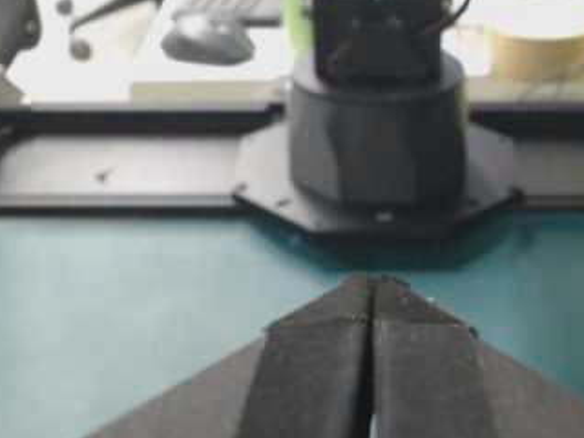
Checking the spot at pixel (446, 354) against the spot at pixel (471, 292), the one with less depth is the spot at pixel (446, 354).
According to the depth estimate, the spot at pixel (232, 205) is seventy-three centimetres from the camera.
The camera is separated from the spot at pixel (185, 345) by sixty-one centimetres.
